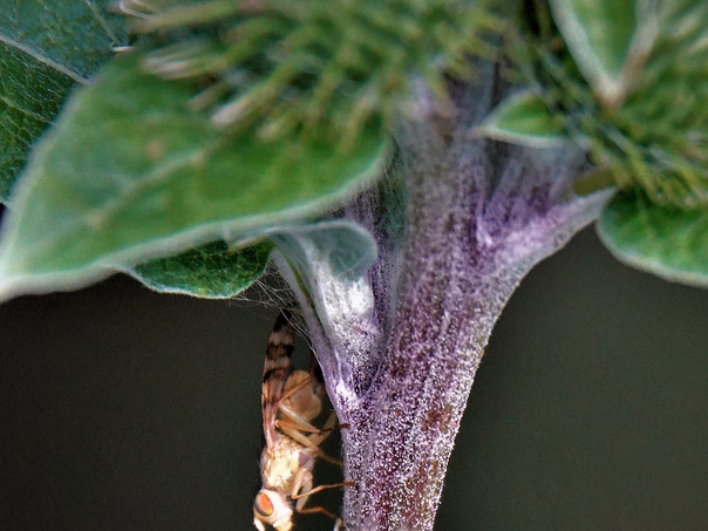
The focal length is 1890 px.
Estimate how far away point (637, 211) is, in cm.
6.2
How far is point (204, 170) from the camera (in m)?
0.056
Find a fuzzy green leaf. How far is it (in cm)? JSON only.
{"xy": [154, 183], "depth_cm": 5.5}
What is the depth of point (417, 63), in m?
0.057
